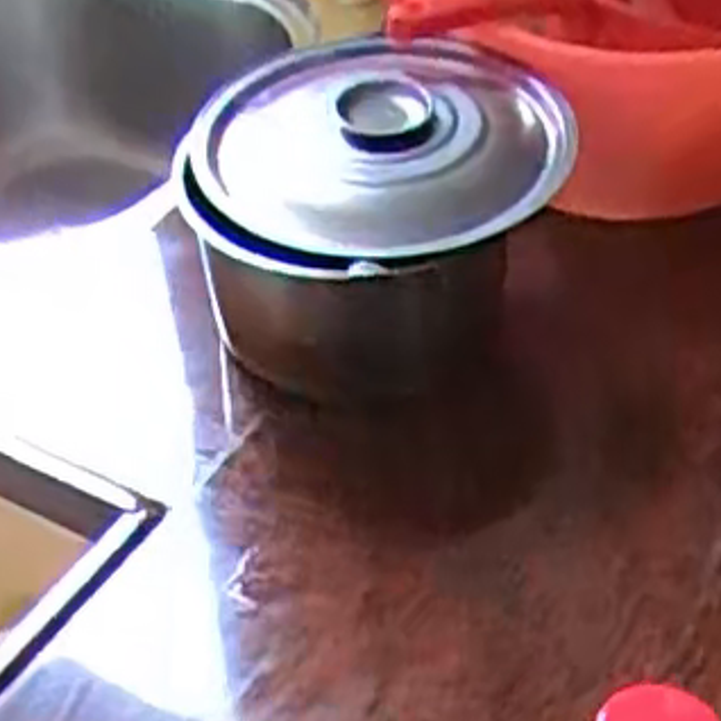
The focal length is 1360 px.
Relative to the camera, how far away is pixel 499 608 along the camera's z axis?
1.673ft

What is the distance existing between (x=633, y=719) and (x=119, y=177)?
33.84 inches

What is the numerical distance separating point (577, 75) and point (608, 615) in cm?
26.1

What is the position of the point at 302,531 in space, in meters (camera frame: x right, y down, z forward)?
(-0.024, 0.070, 0.557)

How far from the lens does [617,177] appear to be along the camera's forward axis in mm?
722

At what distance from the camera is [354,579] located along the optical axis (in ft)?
1.748

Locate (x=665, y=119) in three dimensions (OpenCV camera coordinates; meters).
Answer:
(0.150, -0.119, 0.668)

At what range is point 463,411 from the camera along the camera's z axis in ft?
1.991

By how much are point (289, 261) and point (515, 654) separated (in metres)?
0.178

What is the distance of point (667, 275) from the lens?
2.114 ft

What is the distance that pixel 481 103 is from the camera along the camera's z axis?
0.631 metres

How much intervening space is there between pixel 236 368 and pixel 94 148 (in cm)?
56.6

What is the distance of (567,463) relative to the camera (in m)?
0.614

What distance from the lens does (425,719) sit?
485mm

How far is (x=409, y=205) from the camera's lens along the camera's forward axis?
566 millimetres

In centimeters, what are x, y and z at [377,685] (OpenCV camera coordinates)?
(0.6, 12.0, 49.8)

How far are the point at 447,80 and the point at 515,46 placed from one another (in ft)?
0.115
